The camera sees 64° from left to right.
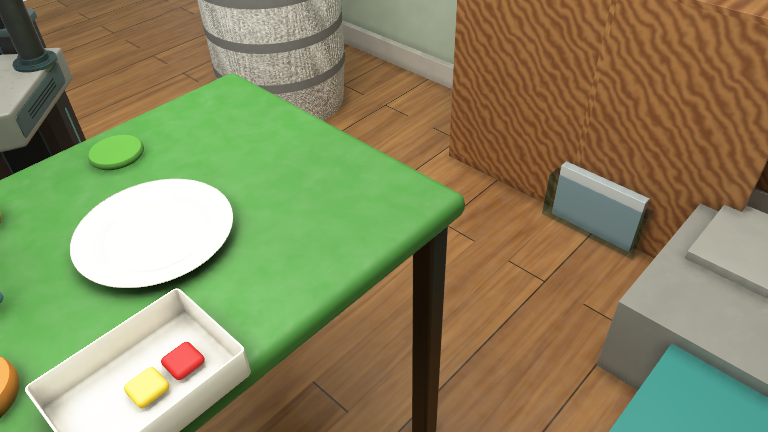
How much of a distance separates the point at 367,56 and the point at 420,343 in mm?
2145

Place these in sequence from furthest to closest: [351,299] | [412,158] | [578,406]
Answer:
[412,158] > [578,406] > [351,299]

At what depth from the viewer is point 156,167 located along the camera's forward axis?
3.836ft

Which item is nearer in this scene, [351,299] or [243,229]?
[351,299]

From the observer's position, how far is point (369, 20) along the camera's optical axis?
10.132ft

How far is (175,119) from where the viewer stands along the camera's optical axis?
1292 millimetres

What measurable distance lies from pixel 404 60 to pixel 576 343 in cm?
172.8

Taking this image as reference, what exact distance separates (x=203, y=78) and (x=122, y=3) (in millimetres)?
1181

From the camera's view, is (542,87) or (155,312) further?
(542,87)

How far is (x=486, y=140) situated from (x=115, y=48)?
2.175 meters

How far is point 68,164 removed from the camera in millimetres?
1184

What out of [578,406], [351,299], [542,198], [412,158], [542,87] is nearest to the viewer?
[351,299]

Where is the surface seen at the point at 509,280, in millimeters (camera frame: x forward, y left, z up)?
(1994, -408, -210)

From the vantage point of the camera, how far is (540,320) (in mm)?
1870

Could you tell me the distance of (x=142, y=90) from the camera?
296.5 centimetres

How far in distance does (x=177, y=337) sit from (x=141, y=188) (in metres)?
0.346

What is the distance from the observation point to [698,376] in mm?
1437

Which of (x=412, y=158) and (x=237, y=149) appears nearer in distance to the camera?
(x=237, y=149)

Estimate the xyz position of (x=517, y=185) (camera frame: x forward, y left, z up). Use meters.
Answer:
(2.318, -0.505, 0.115)

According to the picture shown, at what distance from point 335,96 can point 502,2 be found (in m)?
0.978

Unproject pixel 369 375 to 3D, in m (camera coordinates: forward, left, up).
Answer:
(1.743, 0.041, -0.453)

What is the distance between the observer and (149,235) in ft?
3.351

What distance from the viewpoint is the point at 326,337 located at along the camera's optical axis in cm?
184.5
